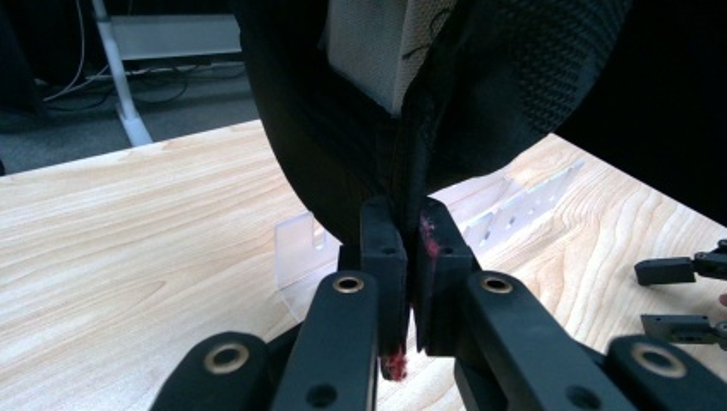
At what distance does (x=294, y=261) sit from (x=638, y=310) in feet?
0.958

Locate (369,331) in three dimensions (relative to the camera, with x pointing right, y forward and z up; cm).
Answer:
(0.1, 5.9, -2.0)

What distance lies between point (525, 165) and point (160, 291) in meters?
0.414

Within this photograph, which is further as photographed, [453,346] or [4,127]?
[4,127]

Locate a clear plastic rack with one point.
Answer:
(299, 245)

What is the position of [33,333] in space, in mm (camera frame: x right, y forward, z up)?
(-202, 226, -78)

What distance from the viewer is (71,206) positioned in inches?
11.96

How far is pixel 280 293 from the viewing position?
274mm

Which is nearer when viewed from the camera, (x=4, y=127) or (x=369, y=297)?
(x=369, y=297)

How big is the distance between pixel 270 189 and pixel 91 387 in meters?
0.201

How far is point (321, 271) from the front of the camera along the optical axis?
0.289 m

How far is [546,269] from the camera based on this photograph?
33.3cm

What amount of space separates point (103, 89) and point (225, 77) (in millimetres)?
534

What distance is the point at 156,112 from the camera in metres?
1.574

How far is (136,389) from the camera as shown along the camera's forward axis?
8.34 inches

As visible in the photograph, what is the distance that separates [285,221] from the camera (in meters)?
0.234

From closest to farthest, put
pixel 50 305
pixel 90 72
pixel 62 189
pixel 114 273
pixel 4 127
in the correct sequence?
pixel 50 305 < pixel 114 273 < pixel 62 189 < pixel 4 127 < pixel 90 72

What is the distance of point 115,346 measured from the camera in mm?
227
